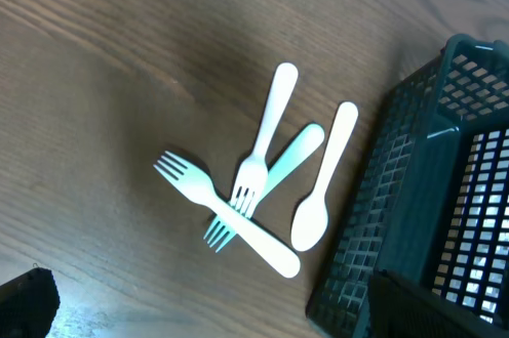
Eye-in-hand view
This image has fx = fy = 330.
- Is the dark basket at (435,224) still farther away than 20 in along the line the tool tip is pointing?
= no
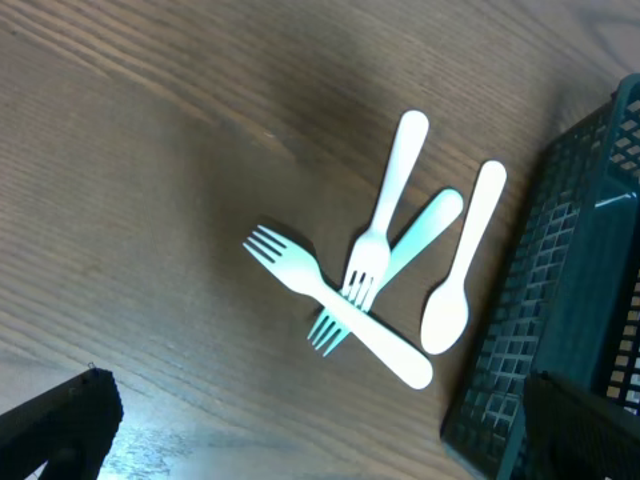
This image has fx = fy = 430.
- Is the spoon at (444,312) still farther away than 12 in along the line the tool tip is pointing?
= no
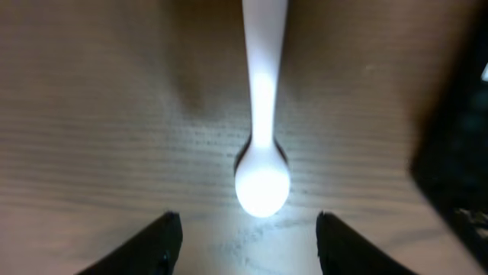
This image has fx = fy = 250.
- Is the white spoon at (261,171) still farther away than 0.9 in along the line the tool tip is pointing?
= yes
